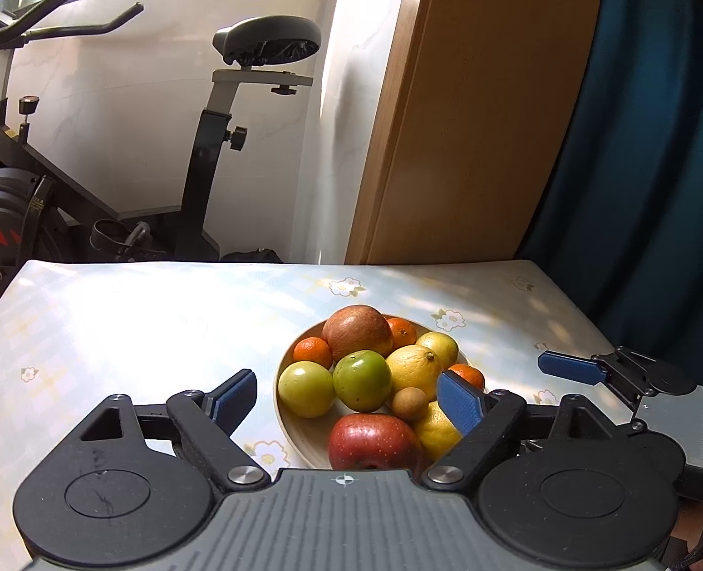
Between point <114, 56> and point <394, 293>, the nearer to the camera turns out to be point <394, 293>.
The depth of point <430, 129> is 39.7 cm.
Between point <430, 129> and point <114, 56>, the distance is 86.8 cm.
The segment joining point <413, 226> and point <421, 70> has a length of 22.8 cm.
From where the picture was taken, point <190, 325> is about 32.9 cm away.
The depth of point <413, 226> is 49.2 cm.
Of point <343, 342> and point <421, 70>, the camera is closer to point <343, 342>.
